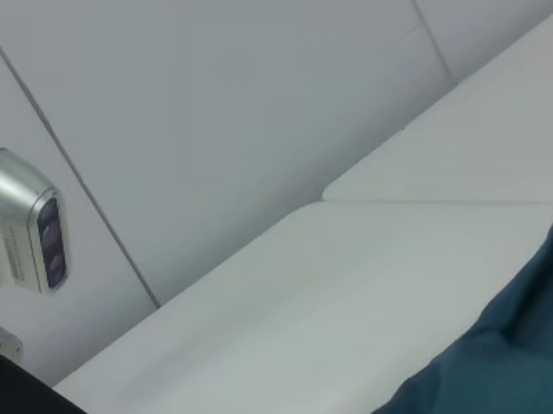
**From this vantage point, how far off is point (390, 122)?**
1.038 meters

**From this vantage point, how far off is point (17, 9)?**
0.855 meters

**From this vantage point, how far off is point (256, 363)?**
0.691 meters

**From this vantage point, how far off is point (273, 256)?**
0.864 meters

